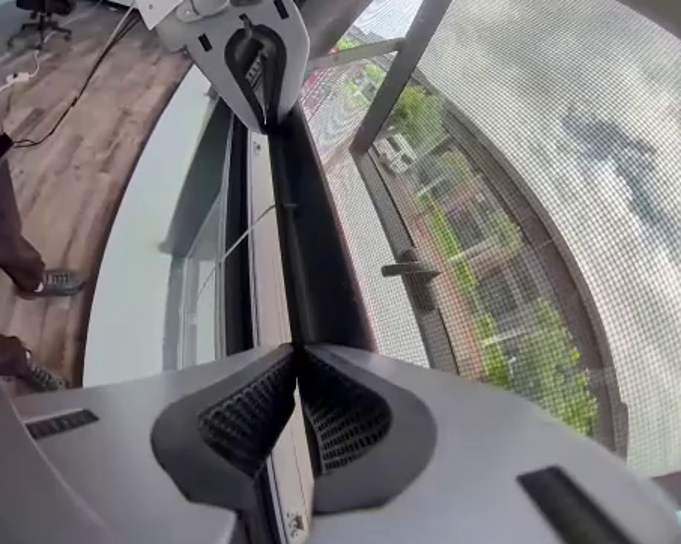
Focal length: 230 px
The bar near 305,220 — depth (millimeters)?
From the viewpoint of this photo, the bar near 305,220 is 135 millimeters away.
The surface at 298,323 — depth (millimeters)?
From the viewpoint of this photo, the surface at 298,323 is 122 millimeters away.
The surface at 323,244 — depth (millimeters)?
From the viewpoint of this photo, the surface at 323,244 is 129 millimeters away.
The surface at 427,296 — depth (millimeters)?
From the viewpoint of this photo, the surface at 427,296 is 417 millimeters away.
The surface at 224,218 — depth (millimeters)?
From the viewpoint of this photo, the surface at 224,218 is 253 millimeters away.
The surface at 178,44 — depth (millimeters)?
From the viewpoint of this photo, the surface at 178,44 is 85 millimeters away.
